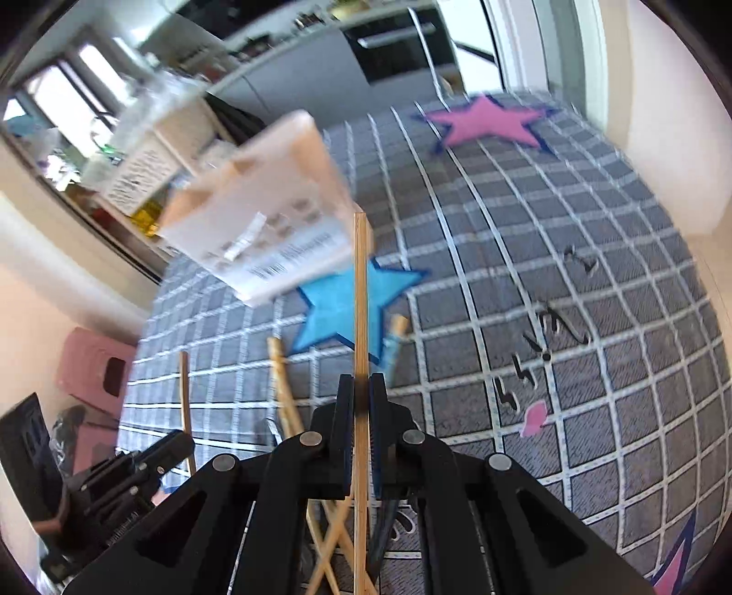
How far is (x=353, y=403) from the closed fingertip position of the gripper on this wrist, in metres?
0.031

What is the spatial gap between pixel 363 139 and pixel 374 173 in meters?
0.120

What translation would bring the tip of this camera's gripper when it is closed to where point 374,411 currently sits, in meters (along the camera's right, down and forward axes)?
(0.005, -0.002, -0.034)

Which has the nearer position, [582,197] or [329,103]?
[582,197]

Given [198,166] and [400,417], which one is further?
[198,166]

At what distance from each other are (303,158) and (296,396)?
7.26 inches

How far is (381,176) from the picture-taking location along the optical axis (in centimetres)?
32.1

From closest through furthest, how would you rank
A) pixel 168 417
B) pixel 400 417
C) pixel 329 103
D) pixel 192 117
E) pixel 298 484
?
pixel 298 484
pixel 400 417
pixel 168 417
pixel 192 117
pixel 329 103

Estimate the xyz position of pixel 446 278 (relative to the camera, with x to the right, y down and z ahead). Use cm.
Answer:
(7.2, -2.8, 22.1)

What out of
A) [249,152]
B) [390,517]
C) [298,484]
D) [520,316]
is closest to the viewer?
[298,484]

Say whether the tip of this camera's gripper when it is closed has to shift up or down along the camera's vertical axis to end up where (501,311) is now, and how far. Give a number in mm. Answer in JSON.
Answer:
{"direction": "up", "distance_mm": 38}

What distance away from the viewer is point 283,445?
0.248 ft

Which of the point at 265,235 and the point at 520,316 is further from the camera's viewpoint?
the point at 265,235

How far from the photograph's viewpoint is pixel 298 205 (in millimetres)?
199

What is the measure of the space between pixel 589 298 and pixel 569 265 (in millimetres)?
33

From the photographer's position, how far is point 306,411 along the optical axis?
0.706 ft

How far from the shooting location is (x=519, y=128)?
274mm

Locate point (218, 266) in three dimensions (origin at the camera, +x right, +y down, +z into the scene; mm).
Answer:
(-130, -44, 238)

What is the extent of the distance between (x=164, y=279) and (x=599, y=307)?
65.4cm

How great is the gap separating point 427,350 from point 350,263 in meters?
0.111

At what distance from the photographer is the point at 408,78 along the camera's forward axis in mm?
1303

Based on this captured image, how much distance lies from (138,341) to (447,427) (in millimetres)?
1409

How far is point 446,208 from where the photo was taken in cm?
25.5

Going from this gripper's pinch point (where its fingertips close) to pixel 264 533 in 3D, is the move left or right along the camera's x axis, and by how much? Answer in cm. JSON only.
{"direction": "left", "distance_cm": 2.1}

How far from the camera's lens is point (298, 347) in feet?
0.815

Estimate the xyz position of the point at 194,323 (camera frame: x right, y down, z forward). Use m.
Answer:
(-0.225, 0.014, 0.340)

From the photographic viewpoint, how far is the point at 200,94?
486 millimetres
